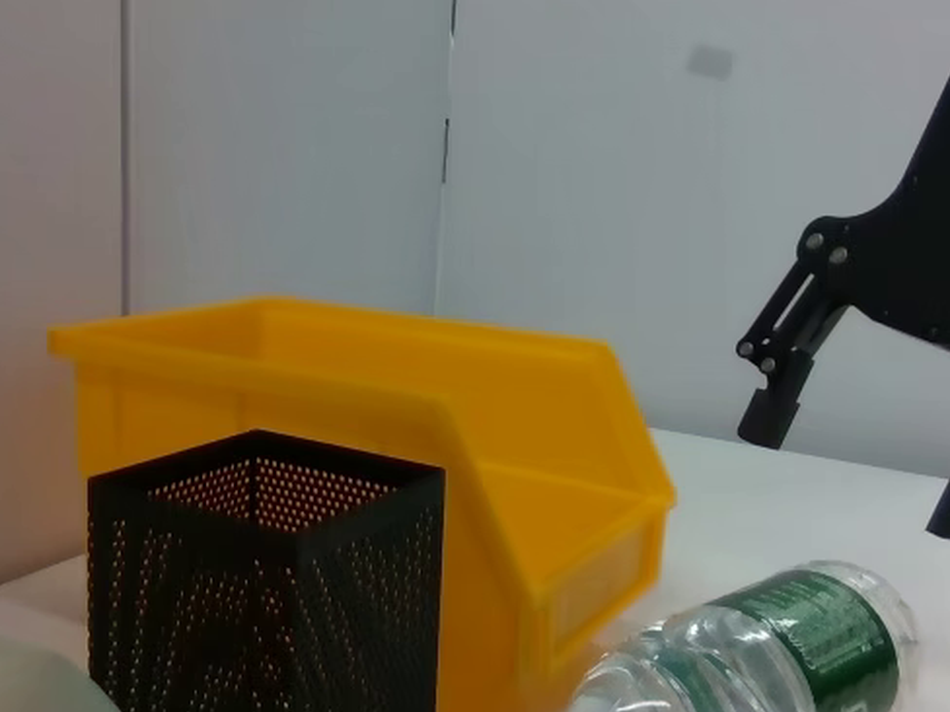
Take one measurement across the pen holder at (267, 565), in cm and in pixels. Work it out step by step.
Actual size ≈ 9.5 cm
Edges: (90, 630), (437, 630)
Size in the image = 437 − 90 = 347 px
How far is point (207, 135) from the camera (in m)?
0.621
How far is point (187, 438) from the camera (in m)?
0.445
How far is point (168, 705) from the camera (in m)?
0.310
